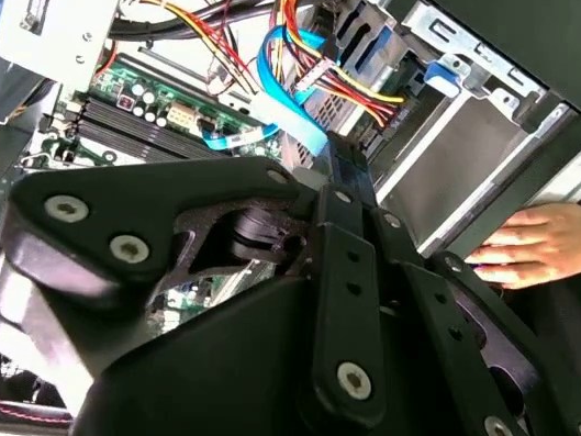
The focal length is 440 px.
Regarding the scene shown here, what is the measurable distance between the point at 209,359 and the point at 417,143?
0.605ft

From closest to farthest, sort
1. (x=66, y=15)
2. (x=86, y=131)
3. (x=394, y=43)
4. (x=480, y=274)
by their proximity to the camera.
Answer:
(x=66, y=15)
(x=394, y=43)
(x=86, y=131)
(x=480, y=274)

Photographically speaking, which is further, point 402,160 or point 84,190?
point 402,160

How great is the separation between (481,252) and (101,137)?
402 millimetres

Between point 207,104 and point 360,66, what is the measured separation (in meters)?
0.151

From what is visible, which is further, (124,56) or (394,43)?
(124,56)

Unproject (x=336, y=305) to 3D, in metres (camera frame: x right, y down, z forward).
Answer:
(0.008, 0.016, 0.078)

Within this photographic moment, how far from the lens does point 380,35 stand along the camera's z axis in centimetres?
22.7

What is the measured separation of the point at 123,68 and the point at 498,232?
0.408 metres

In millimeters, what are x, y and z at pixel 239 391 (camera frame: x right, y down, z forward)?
(-7, 25, 65)

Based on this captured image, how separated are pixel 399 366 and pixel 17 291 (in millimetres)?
68

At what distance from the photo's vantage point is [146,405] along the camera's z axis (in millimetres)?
57

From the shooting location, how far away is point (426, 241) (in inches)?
9.93

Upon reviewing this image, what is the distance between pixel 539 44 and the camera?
0.173 meters

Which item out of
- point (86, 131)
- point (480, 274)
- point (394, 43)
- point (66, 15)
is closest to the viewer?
point (66, 15)

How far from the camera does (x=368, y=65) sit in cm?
22.3

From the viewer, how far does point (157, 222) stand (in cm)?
8.0

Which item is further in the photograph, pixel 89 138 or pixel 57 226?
pixel 89 138

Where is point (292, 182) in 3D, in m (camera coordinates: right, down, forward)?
(0.001, -0.010, 0.120)

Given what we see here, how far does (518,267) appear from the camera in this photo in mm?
465

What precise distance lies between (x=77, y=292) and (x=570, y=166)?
507 mm

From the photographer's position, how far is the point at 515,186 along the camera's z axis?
0.222m

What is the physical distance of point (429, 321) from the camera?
8.6 cm
